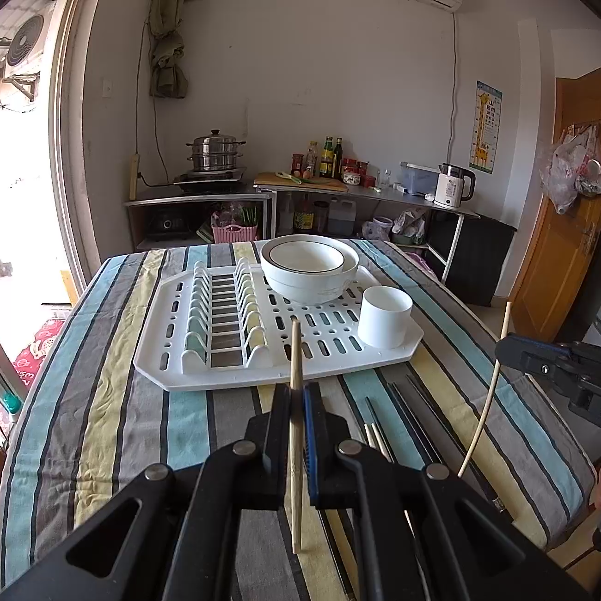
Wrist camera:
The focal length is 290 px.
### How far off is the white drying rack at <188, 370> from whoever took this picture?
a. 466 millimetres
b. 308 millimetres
b.

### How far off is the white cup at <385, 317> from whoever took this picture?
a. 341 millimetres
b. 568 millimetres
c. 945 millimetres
a.

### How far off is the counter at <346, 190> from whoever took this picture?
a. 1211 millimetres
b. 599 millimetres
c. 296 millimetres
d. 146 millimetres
a.

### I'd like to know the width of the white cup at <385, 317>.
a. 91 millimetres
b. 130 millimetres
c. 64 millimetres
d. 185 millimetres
c.

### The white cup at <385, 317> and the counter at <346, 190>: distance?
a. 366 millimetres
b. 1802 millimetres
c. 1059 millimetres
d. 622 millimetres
c.

